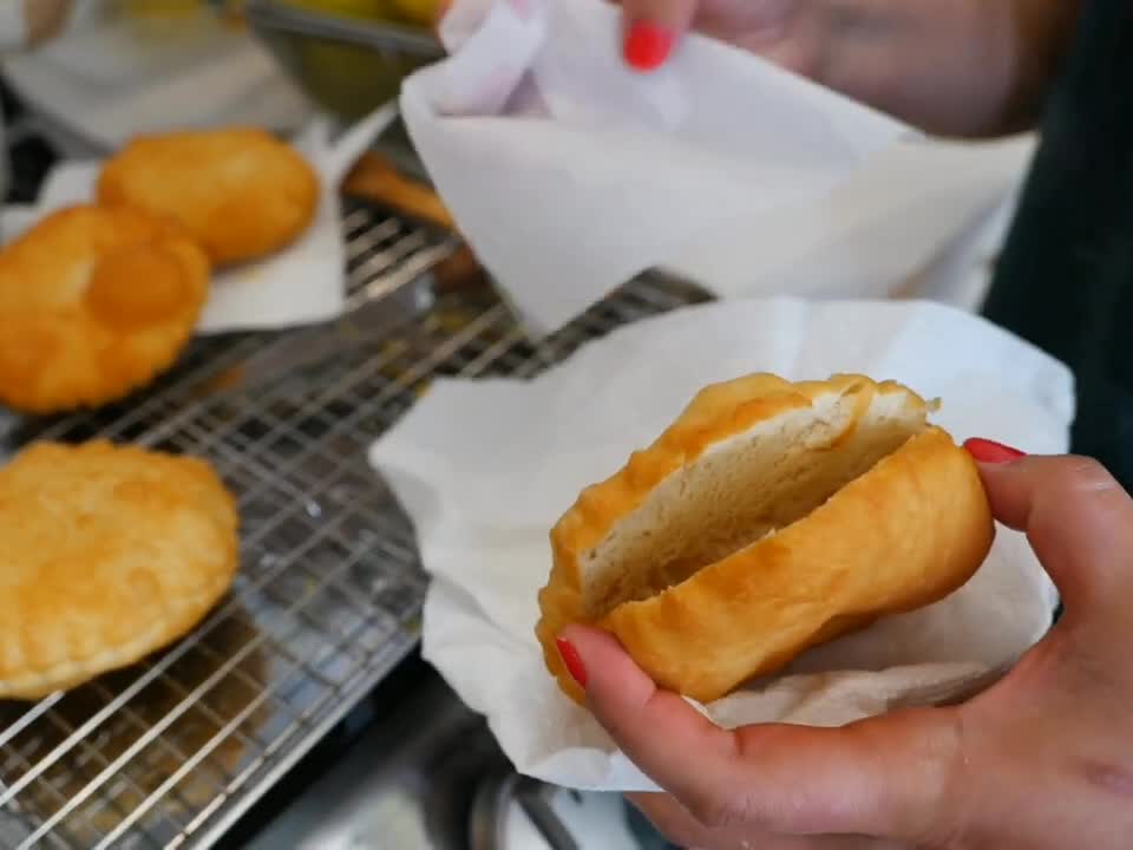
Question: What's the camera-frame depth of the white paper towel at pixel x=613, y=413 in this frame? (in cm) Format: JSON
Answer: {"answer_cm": 45.0}

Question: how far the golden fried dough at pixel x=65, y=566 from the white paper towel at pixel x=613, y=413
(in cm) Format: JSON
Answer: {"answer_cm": 16.6}

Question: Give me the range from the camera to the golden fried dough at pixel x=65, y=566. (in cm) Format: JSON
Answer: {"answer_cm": 43.1}

